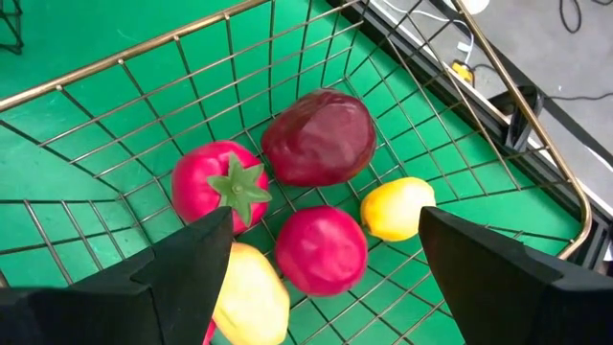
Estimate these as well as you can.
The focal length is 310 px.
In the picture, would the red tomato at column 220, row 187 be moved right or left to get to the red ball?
right
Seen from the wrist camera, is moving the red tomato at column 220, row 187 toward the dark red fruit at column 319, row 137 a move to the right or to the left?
right
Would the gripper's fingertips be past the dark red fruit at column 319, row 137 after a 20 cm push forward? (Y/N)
Y
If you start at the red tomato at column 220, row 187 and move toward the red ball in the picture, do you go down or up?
down
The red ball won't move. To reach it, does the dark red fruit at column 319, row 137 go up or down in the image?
down
